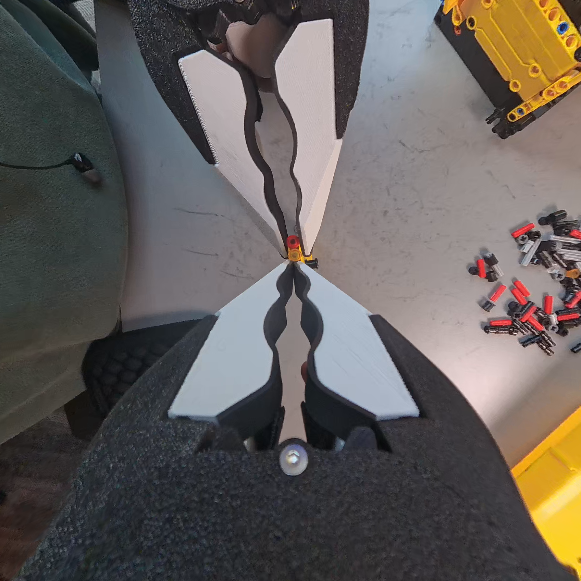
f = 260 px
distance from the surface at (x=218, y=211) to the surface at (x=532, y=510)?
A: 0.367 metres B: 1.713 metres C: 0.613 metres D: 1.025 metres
A
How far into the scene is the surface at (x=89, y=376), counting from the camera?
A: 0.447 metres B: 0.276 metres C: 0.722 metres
B
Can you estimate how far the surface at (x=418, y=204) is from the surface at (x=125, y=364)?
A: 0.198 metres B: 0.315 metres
B
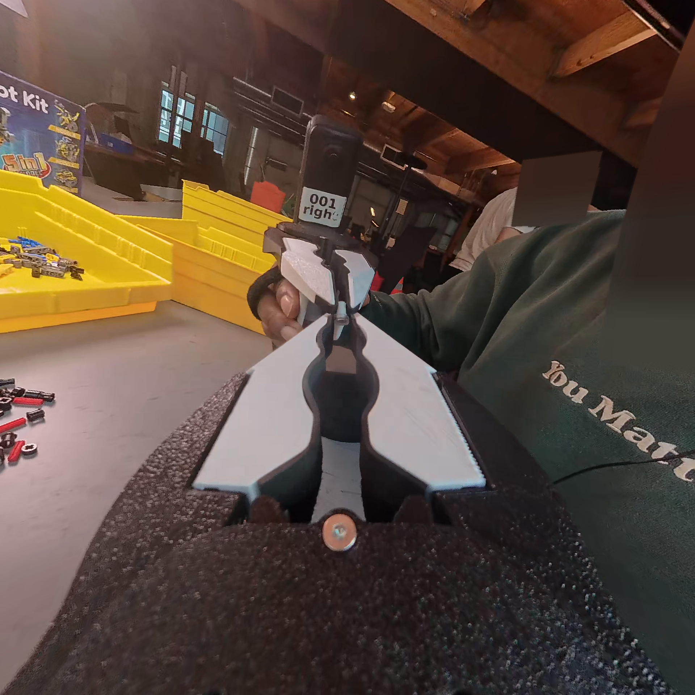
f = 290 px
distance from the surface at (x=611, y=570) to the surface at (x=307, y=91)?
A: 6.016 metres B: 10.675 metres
A
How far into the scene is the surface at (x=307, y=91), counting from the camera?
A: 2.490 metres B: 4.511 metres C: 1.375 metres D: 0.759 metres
B
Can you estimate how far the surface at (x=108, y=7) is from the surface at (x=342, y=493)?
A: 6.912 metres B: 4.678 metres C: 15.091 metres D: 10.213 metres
B
